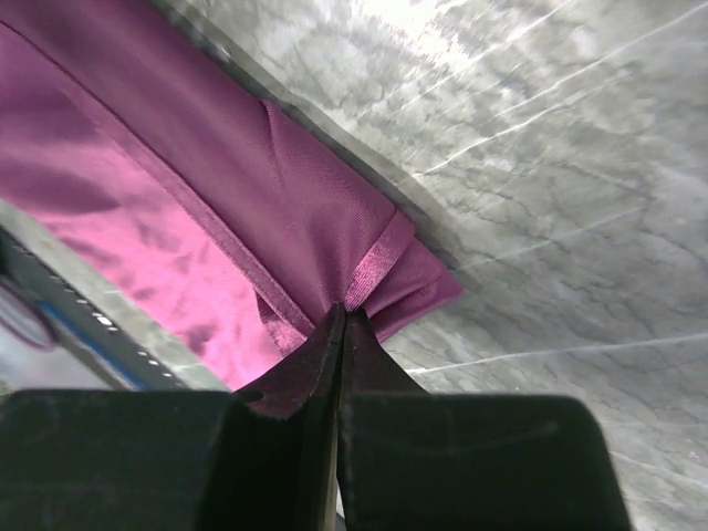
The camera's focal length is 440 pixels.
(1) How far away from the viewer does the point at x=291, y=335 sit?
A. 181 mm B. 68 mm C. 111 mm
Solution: A
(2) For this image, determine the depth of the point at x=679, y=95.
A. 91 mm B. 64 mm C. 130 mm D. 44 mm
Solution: A
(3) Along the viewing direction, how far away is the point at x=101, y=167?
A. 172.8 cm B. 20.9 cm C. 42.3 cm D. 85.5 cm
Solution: B
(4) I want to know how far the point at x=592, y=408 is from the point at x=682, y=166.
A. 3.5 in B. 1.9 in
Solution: A
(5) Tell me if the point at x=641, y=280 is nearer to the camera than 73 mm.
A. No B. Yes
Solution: A
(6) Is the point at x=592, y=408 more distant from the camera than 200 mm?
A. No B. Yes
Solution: A
